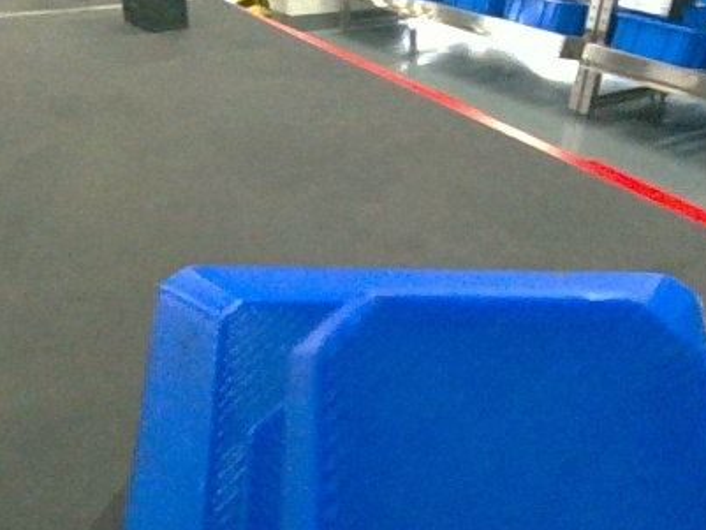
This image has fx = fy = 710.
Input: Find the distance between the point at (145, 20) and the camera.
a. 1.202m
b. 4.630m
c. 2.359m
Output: a.
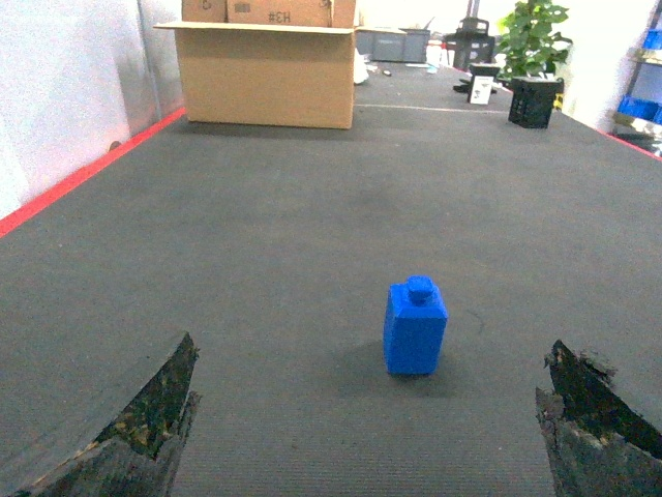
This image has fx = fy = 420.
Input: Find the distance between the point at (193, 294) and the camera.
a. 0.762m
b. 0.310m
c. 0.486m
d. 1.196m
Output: c.
